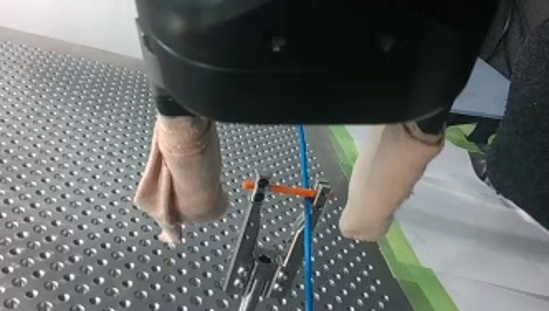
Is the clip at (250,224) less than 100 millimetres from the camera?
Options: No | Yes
No
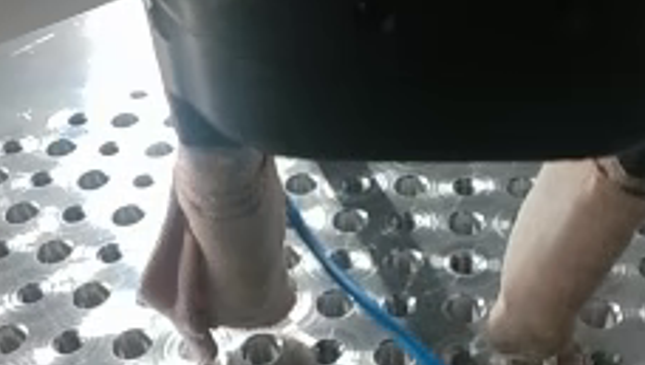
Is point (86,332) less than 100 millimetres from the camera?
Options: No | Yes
No
